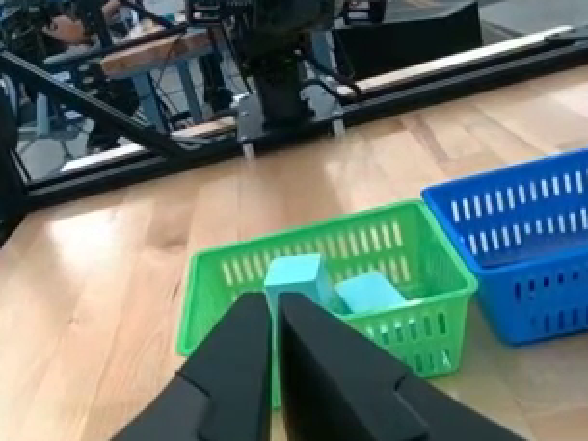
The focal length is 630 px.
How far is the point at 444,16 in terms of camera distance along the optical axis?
8.148 feet

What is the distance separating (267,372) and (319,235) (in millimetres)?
329

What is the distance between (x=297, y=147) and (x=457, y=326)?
0.434 m

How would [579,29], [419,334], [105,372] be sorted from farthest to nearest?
[579,29] > [105,372] > [419,334]

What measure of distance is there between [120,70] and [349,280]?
5.545 ft

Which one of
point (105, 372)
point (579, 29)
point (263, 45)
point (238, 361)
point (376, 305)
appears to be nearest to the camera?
point (238, 361)

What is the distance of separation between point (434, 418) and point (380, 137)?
0.630 meters

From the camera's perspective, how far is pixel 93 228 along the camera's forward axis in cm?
64.5

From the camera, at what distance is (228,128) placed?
803mm

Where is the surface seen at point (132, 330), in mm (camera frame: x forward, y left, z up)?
(445, 119, -80)

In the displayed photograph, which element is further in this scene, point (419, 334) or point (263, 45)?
point (263, 45)

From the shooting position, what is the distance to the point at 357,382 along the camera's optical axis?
0.239ft

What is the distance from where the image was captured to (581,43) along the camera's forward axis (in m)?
0.740

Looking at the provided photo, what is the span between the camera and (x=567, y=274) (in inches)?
12.61

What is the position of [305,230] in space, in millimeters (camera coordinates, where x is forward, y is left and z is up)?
(402, -6, -6)

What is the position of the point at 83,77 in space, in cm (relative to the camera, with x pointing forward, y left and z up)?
(196.5, 68.9, 46.7)

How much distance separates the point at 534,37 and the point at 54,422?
736 millimetres

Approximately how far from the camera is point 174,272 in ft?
1.692

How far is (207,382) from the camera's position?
7.1cm

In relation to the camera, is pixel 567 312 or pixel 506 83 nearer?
pixel 567 312

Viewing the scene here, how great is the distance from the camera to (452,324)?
31.3 cm

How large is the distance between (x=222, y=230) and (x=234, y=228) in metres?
0.013

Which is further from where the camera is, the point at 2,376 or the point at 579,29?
the point at 579,29
